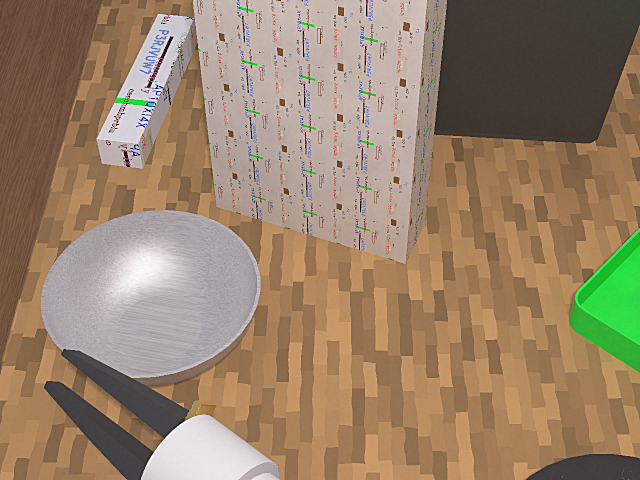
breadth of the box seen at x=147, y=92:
5.2 cm.
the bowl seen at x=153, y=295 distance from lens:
92.3 cm.
